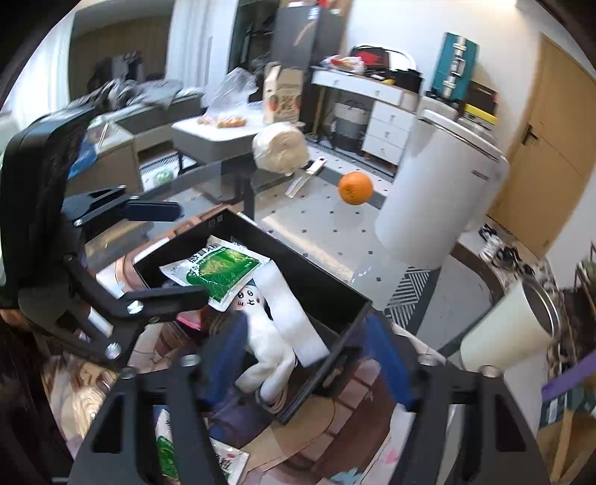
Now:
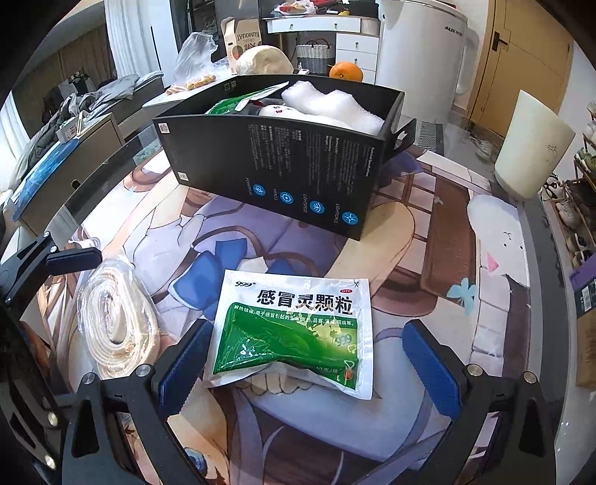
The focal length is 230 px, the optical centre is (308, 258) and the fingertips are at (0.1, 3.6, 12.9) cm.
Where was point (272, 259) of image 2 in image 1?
[212, 422]
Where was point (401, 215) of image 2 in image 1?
[323, 411]
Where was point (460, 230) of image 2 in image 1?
[372, 430]
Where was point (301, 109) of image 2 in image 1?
[265, 307]
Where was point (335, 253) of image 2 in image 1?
[256, 432]
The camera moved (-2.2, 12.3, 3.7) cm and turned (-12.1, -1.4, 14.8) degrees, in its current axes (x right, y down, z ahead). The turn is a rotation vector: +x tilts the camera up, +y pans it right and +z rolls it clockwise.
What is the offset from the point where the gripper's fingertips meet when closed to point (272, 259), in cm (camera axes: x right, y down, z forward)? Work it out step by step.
Match in image 1: (212, 422)
Lens distortion: too large to triangulate
Depth by eye ≈ 14.0 cm
Right of the camera = (x − centre x) × depth / focal length = (272 − 308) × 14.0 / 230 = -2.2 cm
Down from the camera = (y − centre y) × depth / focal length = (259 − 258) × 14.0 / 230 = 0.1 cm
Offset = (right, down, depth) − fingertips = (-2.2, 0.1, 14.0) − (0.1, 3.6, 12.9) = (-2.3, -3.5, 1.1) cm
Between the fingers? no
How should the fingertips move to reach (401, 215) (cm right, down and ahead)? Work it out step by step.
Match in image 1: (323, 411)
Lens distortion: too large to triangulate
Depth by eye ≈ 16.2 cm
Right of the camera ≈ 7.0 cm
Down from the camera ≈ -3.3 cm
Offset = (right, down, depth) − fingertips = (7.0, -3.3, 16.2) − (0.1, 3.6, 12.9) = (6.9, -6.9, 3.3) cm
Between the fingers? no
